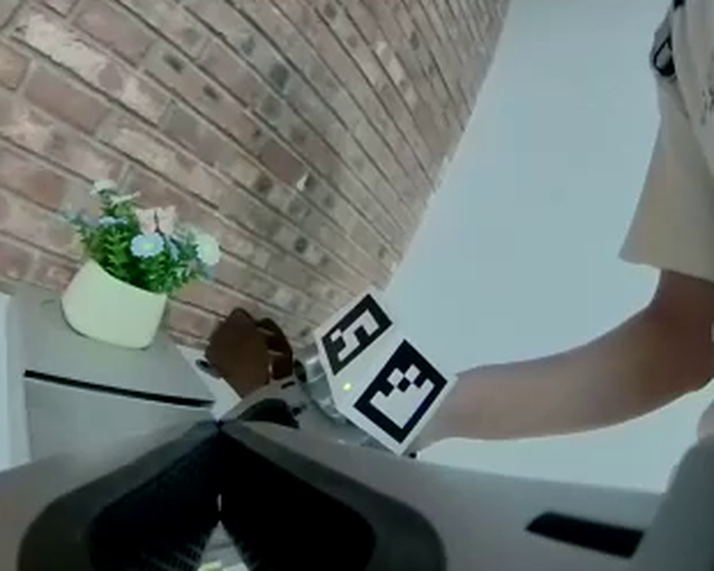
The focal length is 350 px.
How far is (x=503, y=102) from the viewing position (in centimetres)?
112.8

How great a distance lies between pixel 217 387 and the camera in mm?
547

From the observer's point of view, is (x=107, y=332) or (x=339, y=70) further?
(x=339, y=70)

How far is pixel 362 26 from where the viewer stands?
0.647m

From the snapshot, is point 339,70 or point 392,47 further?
point 392,47

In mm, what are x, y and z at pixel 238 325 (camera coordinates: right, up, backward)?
(-213, -78, -619)

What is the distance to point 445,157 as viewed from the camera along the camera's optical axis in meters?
1.115

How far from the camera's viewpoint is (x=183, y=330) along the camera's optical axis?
592mm

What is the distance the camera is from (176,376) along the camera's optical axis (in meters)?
0.383

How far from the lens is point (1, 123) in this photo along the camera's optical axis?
238 mm

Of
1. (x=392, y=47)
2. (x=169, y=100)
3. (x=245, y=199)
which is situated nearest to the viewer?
(x=169, y=100)

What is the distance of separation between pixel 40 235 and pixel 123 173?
150mm

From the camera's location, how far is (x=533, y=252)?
992 mm

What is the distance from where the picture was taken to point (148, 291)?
0.357 metres

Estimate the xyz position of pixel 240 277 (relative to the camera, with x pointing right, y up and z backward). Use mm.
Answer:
(-221, 14, -653)

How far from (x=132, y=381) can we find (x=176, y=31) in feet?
1.558

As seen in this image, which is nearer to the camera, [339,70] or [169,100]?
[169,100]

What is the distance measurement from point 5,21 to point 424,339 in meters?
1.123

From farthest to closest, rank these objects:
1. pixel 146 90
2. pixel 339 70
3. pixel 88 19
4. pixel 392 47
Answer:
pixel 392 47 > pixel 339 70 > pixel 146 90 > pixel 88 19

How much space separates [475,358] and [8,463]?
0.997 m

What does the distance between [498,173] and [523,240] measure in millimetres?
222

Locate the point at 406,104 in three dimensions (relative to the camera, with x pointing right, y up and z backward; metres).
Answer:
(0.147, 0.445, -0.856)

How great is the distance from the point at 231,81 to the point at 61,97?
265 millimetres
